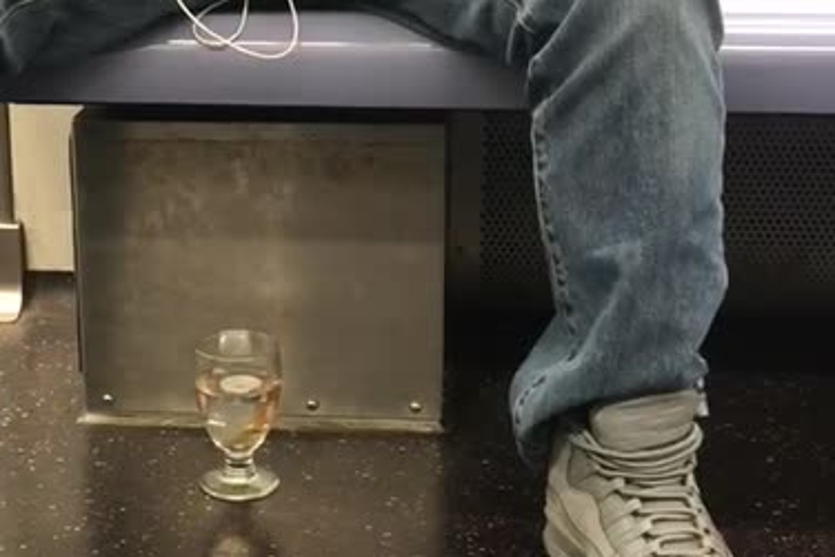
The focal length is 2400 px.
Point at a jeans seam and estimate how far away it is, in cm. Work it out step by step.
Location: (551, 262)
Edges: (518, 424), (540, 116)
Size in pixels = √((540 - 518)² + (424 - 116)²) = 309 px
Actual size ≈ 26.3 cm
Distance from the camera = focal length × actual size / size in pixels = 2400 × 26.3 / 309 = 204.3 cm
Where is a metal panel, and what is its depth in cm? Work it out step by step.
Location: (260, 265)
Edges: (78, 242), (438, 287)
Size in pixels = √((438 - 78)² + (287 - 242)²) = 363 px
Actual size ≈ 35.7 cm
Distance from the camera = focal length × actual size / size in pixels = 2400 × 35.7 / 363 = 236.0 cm
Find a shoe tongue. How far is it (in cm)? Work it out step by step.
Location: (645, 420)
Edges: (591, 433), (698, 409)
Size in pixels = √((698 - 591)² + (433 - 409)²) = 110 px
Actual size ≈ 9.0 cm
Distance from the camera = focal length × actual size / size in pixels = 2400 × 9.0 / 110 = 196.4 cm
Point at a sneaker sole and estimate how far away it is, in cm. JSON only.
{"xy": [565, 544], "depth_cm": 209.1}
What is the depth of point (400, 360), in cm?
238.6
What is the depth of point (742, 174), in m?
2.652
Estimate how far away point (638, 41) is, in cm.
195.5
